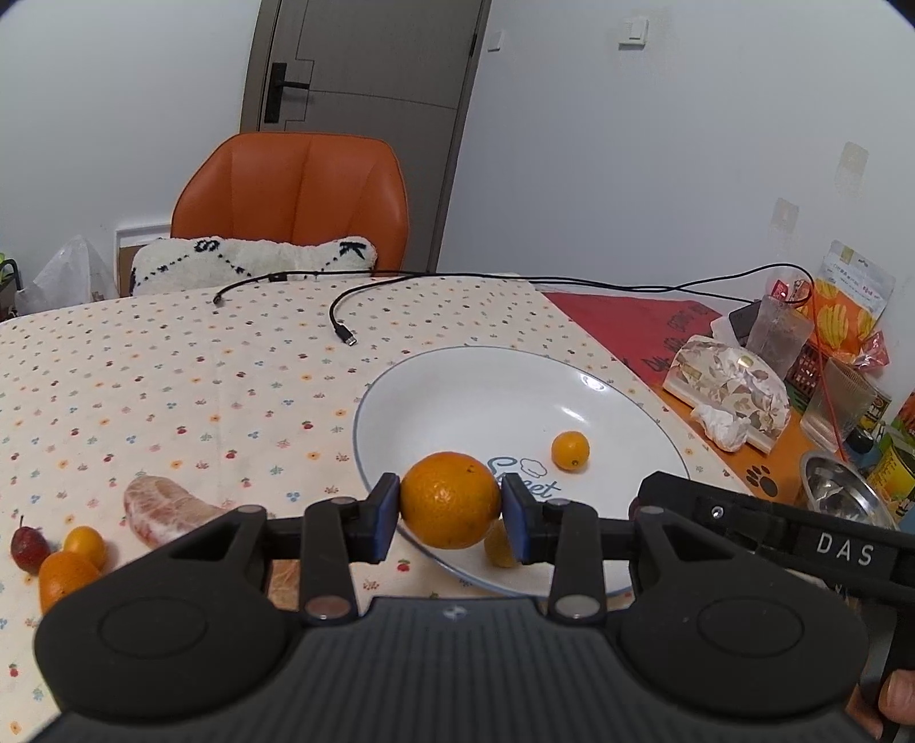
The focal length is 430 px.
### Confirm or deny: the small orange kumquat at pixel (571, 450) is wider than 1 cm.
Yes.

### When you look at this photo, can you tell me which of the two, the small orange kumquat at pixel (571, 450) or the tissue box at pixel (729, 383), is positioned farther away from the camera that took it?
That's the tissue box.

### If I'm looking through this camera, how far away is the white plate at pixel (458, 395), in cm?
Depth: 29.6 cm.

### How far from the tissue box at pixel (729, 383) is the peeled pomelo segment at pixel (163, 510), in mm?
That's roughly 455 mm.

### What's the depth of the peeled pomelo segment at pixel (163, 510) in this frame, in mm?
The depth is 167 mm.

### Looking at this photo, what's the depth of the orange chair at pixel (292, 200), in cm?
About 74.6 cm.

